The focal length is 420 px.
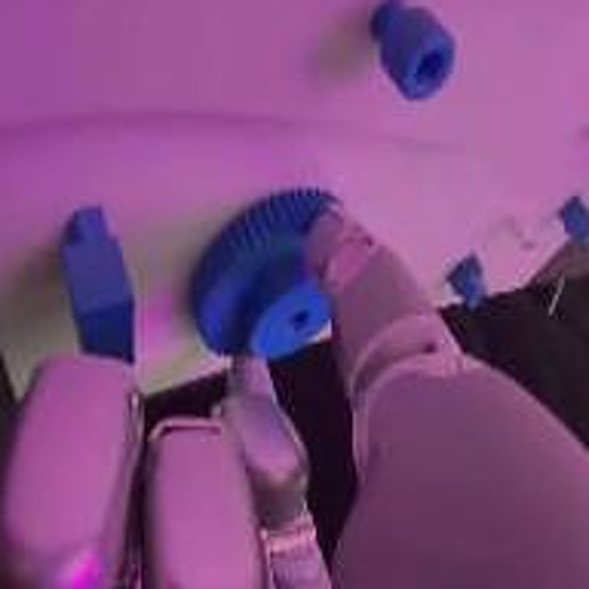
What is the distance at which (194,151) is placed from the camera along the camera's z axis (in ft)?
0.32

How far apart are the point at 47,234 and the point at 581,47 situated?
170 millimetres

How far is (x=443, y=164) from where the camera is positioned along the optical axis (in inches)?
5.91

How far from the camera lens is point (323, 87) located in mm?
87

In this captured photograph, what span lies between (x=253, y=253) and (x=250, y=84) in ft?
0.15

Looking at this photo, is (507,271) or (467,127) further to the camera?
(507,271)

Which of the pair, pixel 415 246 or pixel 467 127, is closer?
pixel 467 127

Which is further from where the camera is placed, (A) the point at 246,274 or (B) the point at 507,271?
(B) the point at 507,271

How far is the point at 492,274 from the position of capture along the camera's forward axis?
11.05 inches

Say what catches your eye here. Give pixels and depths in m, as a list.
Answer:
- round blue gear [268, 271]: 0.127 m
- small upright blue peg [96, 277]: 0.085 m

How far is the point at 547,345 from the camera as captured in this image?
0.97 metres

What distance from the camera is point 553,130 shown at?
165 mm

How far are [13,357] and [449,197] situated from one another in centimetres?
16.8

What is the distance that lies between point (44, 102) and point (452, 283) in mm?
221

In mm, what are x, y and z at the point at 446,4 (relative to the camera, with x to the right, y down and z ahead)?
(31, -54, 84)

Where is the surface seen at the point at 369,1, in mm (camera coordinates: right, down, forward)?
(13, -47, 76)

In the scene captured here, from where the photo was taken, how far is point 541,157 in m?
0.18

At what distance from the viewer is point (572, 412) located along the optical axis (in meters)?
0.87
